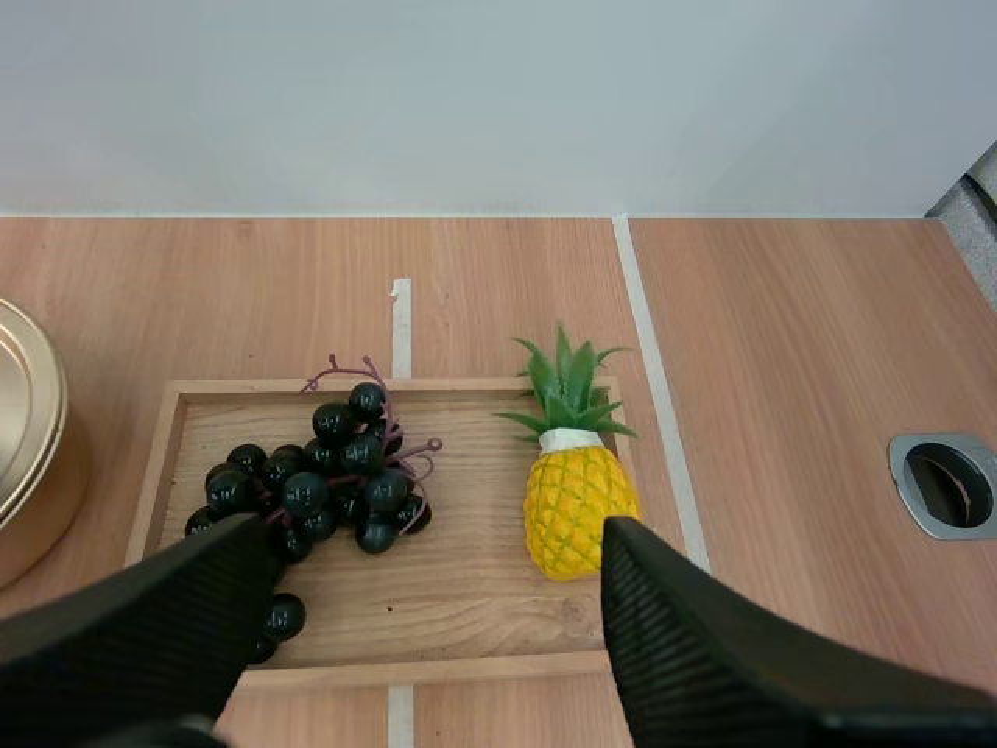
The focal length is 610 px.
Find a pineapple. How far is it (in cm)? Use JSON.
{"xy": [580, 486], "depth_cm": 28.4}
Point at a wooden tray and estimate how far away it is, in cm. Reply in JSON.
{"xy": [455, 606], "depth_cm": 30.6}
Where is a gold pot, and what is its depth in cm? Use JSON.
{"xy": [42, 443], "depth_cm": 26.5}
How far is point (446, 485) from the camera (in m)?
0.337
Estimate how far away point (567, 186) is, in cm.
43.2
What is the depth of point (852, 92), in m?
0.382
